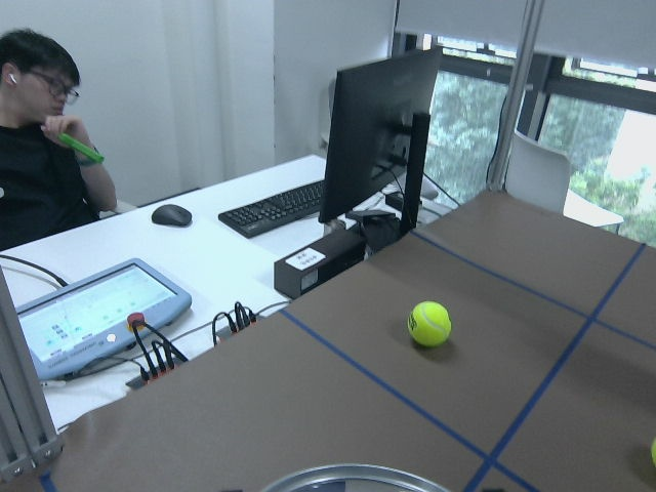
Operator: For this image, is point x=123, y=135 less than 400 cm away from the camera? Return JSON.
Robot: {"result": true}
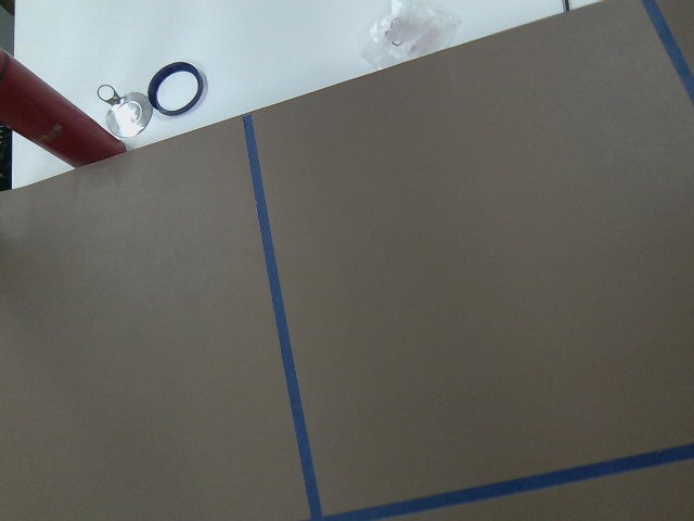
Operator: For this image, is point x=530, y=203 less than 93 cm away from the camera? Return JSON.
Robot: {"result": true}
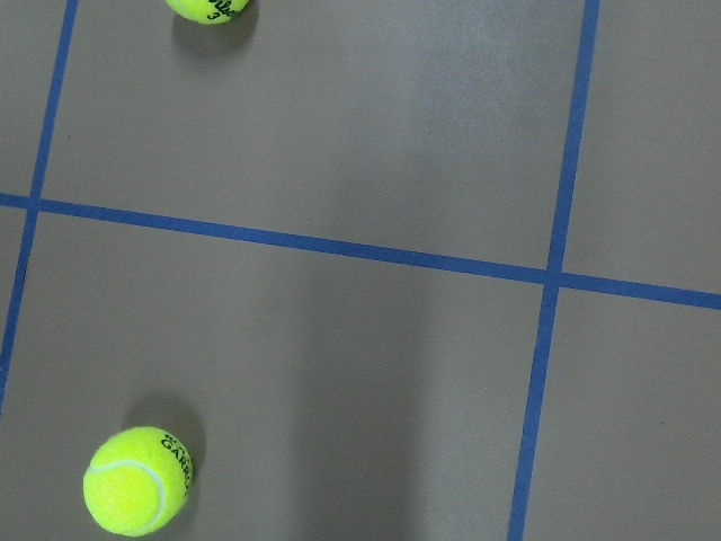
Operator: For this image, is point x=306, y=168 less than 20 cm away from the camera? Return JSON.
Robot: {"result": false}
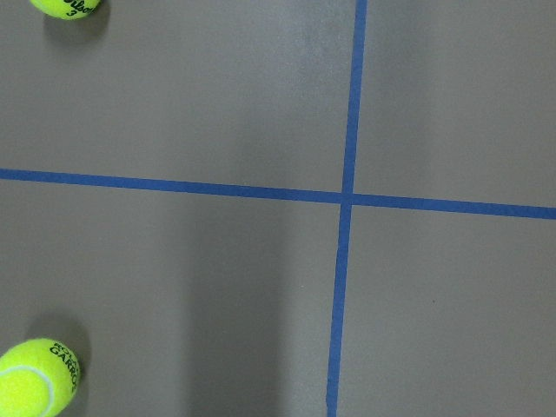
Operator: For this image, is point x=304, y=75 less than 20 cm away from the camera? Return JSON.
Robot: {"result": false}
